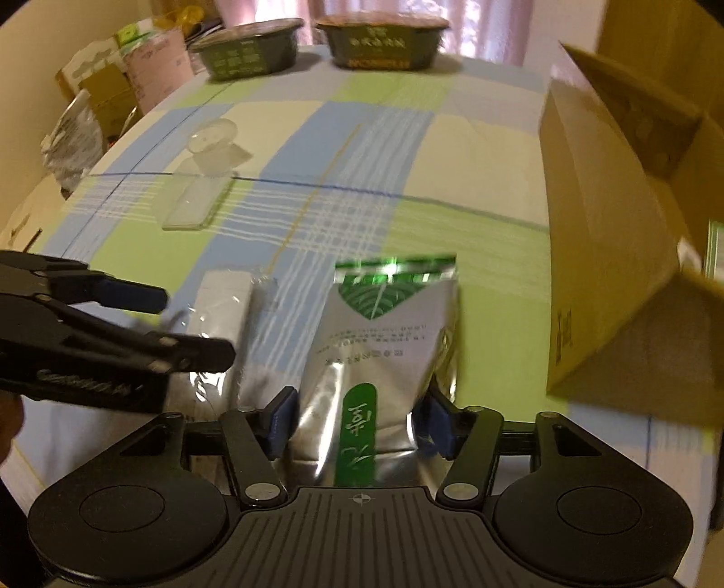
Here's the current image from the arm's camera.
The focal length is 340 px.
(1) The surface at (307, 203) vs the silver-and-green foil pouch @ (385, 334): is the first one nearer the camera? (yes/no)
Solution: no
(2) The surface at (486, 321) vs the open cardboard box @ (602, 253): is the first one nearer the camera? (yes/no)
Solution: no
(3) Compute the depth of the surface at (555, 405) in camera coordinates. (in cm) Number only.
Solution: 18.0
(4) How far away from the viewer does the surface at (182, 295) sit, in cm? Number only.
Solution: 23.7
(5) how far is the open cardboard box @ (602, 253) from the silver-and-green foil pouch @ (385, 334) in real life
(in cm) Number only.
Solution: 12.0
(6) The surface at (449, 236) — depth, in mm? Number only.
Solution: 252
